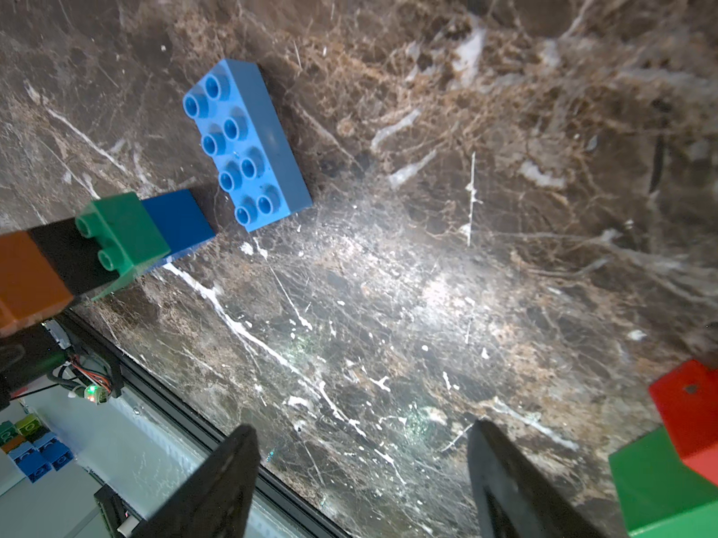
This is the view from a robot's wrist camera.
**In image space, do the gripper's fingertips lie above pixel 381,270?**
no

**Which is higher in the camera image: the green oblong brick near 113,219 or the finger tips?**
the green oblong brick near 113,219

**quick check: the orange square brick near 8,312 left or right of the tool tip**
left

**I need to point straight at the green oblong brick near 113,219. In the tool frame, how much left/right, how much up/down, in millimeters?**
left by 122 millimetres and up by 43 millimetres

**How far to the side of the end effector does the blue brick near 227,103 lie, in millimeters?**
left by 62 millimetres

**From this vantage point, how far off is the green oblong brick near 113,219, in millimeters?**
144 millimetres

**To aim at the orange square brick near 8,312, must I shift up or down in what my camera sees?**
up

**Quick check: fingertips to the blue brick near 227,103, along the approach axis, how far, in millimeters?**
85 millimetres

